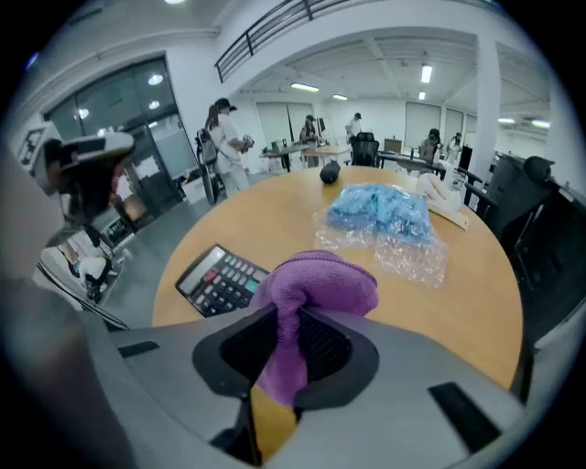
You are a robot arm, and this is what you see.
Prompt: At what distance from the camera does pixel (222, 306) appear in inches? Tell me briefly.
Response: About 7 inches.

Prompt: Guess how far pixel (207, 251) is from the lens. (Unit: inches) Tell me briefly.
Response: Roughly 10 inches from the viewpoint.

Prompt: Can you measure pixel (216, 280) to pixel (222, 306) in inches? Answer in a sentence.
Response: My estimate is 2 inches.

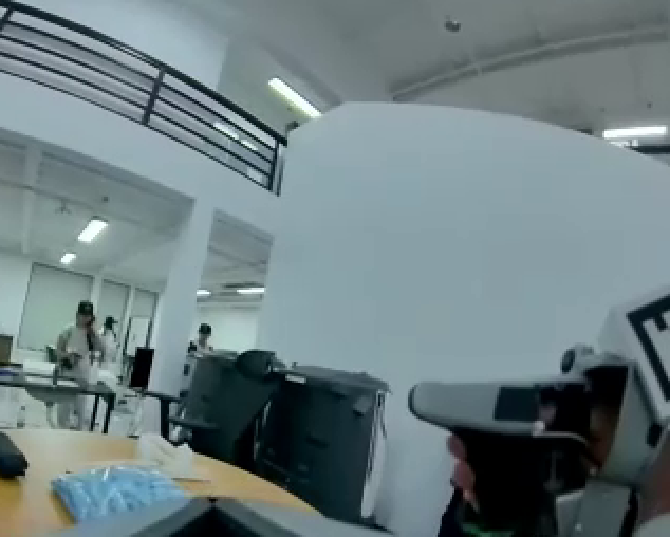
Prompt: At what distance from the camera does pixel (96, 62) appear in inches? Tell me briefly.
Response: About 85 inches.

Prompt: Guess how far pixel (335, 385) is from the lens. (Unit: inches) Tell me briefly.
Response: Roughly 59 inches from the viewpoint.

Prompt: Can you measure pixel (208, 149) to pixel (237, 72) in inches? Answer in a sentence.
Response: My estimate is 82 inches.

